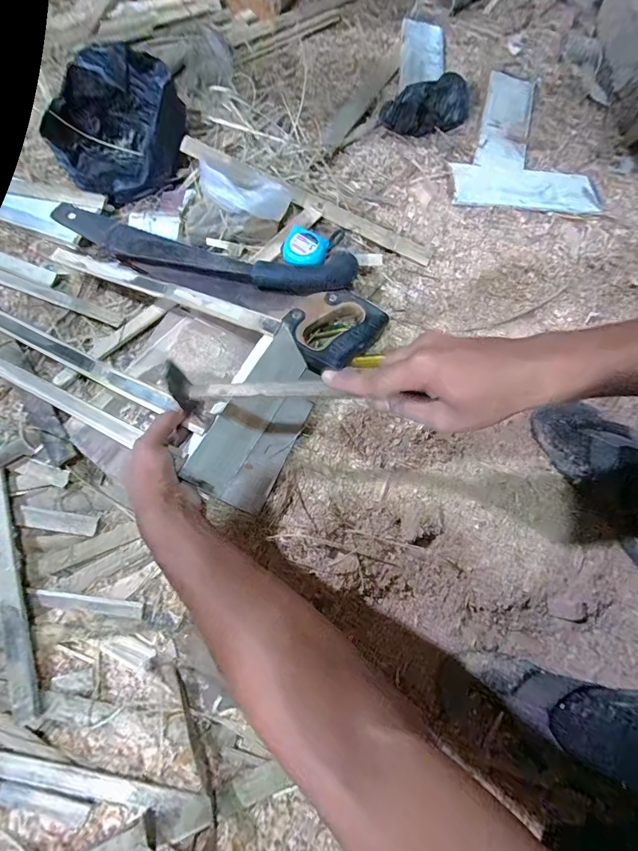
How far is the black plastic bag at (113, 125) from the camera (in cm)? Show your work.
Endpoints: (117, 41), (116, 207)
Actual size: about 24.2 cm
Size in the image = sqrt((117 - 116)^2 + (207 - 41)^2) = 166 px
Focal length: about 390 px
Depth = focal length * actual size / size in the image = 390 * 24.2 / 166 = 56.9 cm
